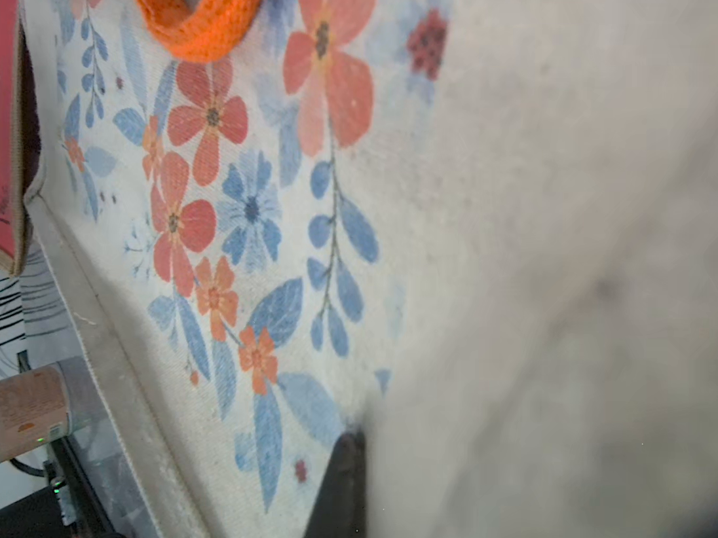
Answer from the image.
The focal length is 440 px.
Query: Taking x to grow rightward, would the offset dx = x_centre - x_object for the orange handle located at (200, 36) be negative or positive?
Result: Positive.
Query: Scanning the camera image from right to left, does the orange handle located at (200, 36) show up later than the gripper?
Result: Yes.
